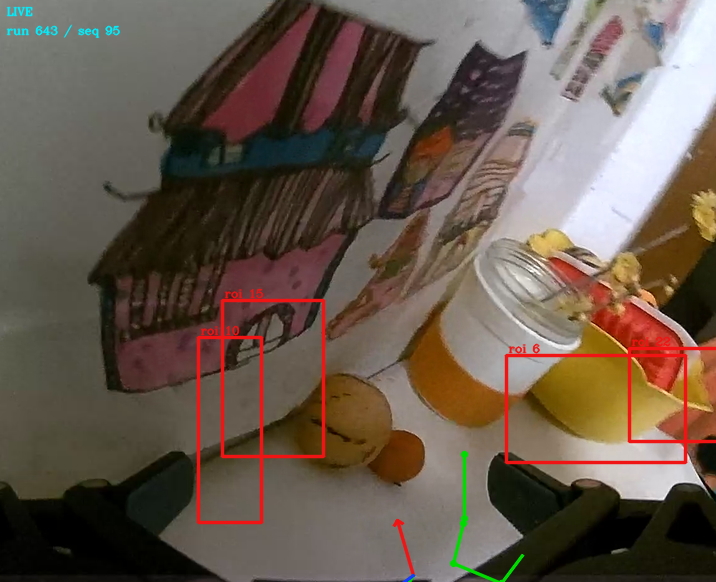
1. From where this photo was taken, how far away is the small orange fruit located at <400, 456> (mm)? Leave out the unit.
229
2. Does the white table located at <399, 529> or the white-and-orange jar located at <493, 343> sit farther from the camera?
white-and-orange jar
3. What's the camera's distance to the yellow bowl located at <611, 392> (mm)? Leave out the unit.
295
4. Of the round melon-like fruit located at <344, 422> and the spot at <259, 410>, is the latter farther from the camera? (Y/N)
N
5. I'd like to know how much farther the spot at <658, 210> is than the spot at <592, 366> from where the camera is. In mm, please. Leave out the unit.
129
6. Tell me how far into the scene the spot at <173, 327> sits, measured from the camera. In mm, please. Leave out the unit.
116
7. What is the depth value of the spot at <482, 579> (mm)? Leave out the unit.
60
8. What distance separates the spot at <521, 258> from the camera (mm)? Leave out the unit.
288
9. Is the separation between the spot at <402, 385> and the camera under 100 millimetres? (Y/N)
N
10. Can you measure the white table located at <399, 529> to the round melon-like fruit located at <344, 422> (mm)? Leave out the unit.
69
